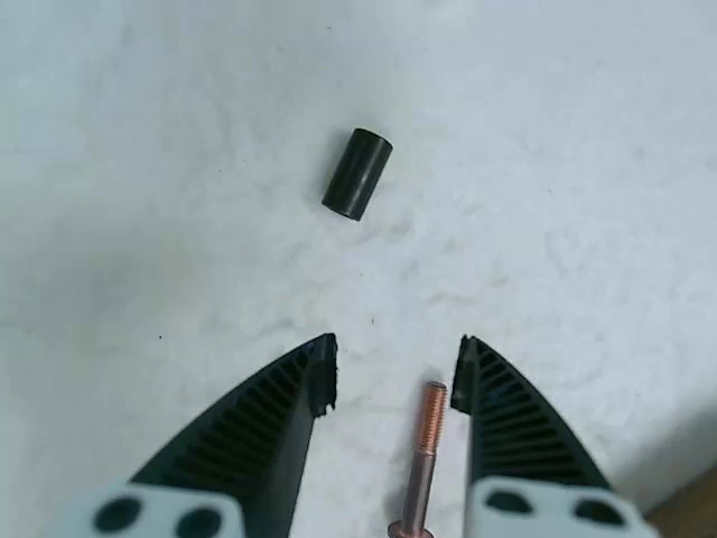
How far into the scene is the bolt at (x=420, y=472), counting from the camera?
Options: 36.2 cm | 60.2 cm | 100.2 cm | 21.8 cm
21.8 cm
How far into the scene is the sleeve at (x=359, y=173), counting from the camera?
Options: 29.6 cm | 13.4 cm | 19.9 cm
19.9 cm
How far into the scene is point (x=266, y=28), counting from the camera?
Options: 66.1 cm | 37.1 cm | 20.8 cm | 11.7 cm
20.8 cm
